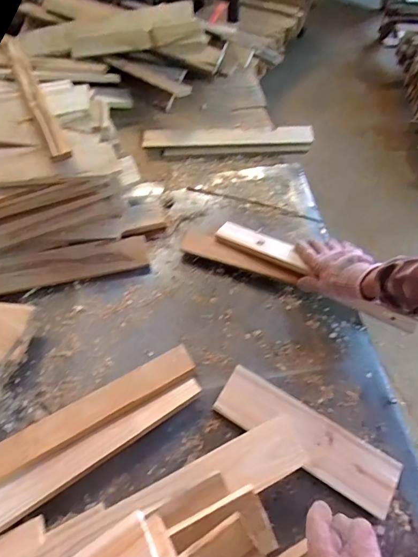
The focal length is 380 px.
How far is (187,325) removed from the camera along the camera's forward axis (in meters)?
0.692

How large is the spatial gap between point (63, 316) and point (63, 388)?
0.132m

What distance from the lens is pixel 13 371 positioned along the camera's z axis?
664 mm

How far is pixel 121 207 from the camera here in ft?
2.556

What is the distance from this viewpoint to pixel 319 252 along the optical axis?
2.247ft

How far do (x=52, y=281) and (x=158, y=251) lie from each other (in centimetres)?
21.0

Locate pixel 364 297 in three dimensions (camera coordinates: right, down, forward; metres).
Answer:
(0.242, 0.029, 0.585)

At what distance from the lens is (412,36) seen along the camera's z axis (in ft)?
5.702

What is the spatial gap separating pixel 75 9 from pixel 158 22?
256mm

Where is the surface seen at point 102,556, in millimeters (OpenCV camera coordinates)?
(-111, 290, 411)

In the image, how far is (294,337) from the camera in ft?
2.217

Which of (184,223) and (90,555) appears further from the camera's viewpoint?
(184,223)

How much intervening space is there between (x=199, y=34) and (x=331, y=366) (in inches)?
33.20

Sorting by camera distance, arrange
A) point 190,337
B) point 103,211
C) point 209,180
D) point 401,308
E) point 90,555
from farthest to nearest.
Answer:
point 209,180 > point 103,211 > point 190,337 > point 401,308 > point 90,555

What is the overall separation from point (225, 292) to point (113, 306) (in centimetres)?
21.2

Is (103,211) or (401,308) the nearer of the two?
(401,308)

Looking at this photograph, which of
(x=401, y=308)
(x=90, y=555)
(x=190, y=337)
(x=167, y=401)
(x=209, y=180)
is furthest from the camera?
(x=209, y=180)

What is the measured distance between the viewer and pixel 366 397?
2.025 feet

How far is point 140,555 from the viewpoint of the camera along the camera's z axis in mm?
404

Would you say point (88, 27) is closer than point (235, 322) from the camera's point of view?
No

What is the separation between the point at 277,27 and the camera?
6.582ft

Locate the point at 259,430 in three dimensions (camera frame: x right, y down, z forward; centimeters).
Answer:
(7.1, 21.0, 53.4)

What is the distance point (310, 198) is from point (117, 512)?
67.1cm
